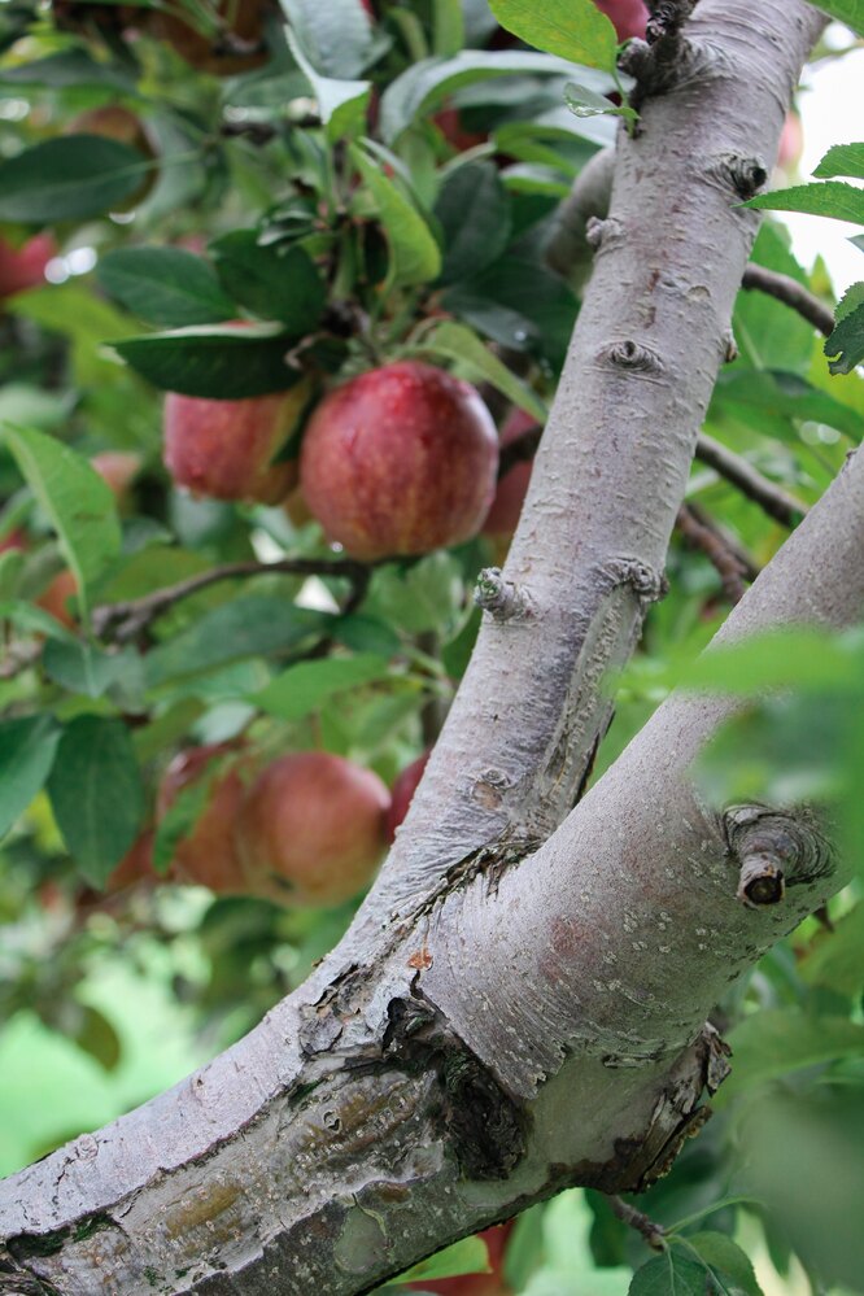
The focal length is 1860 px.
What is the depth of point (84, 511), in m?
0.762
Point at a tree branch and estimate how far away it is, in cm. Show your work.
Pixel: (750, 481)
Edge pixels: (697, 441), (799, 520)
Span in the image = √((799 - 697)² + (520 - 441)²) = 129 px
Physical span ≈ 5.2 cm
Depth = focal length · physical span / span in the image = 1860 · 5.2 / 129 = 75.0 cm
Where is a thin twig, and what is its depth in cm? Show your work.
Pixel: (162, 600)
Edge pixels: (92, 618), (365, 563)
Span in the image = √((365 - 92)² + (618 - 563)²) = 278 px
Physical span ≈ 12.0 cm
Depth = focal length · physical span / span in the image = 1860 · 12.0 / 278 = 80.3 cm
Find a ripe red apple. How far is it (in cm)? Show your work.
Pixel: (401, 462)
Edge pixels: (315, 514), (487, 410)
Span in the image = √((487 - 315)² + (514 - 410)²) = 201 px
Physical span ≈ 8.0 cm
Depth = focal length · physical span / span in the image = 1860 · 8.0 / 201 = 74.0 cm
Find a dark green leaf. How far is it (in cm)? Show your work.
Pixel: (214, 361)
Edge pixels: (114, 349), (299, 371)
Span in the image = √((299 - 114)² + (371 - 349)²) = 186 px
Physical span ≈ 7.4 cm
Depth = focal length · physical span / span in the image = 1860 · 7.4 / 186 = 74.0 cm
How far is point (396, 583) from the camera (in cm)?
82.4
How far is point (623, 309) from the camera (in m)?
0.596
